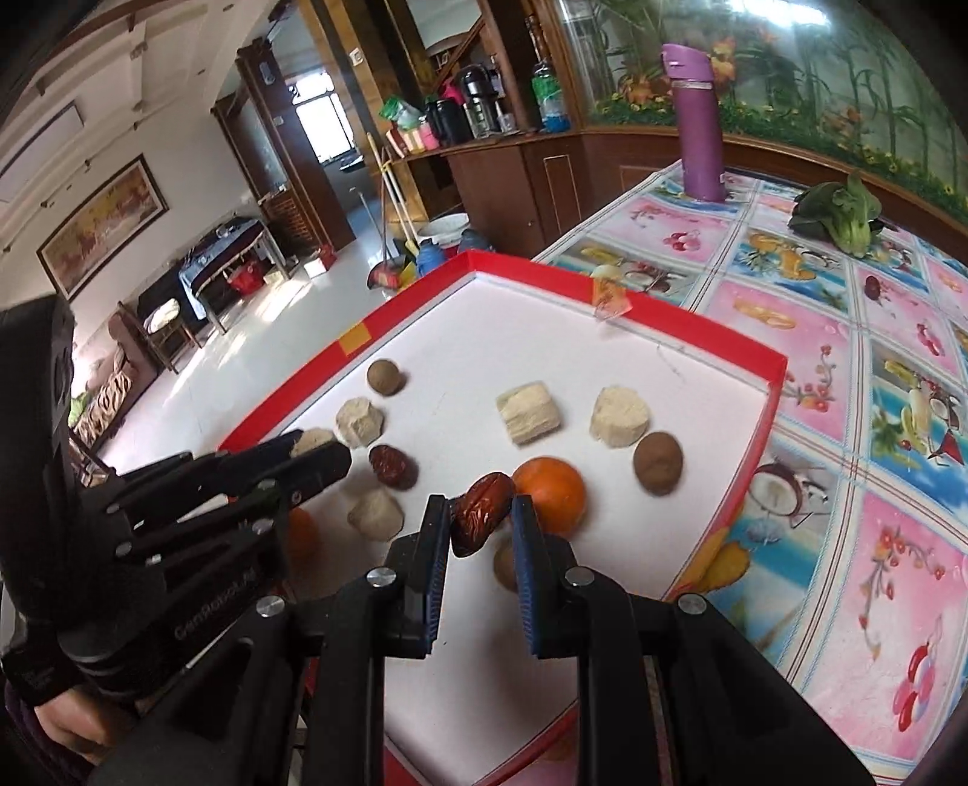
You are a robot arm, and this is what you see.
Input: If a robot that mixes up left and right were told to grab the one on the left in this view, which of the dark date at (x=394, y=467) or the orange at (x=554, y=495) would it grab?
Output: the orange
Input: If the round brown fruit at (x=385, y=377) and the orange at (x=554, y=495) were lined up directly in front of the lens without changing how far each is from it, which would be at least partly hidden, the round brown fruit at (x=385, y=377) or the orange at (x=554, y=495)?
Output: the round brown fruit
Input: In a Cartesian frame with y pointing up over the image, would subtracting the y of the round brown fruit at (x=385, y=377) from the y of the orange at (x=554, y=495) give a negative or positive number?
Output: negative
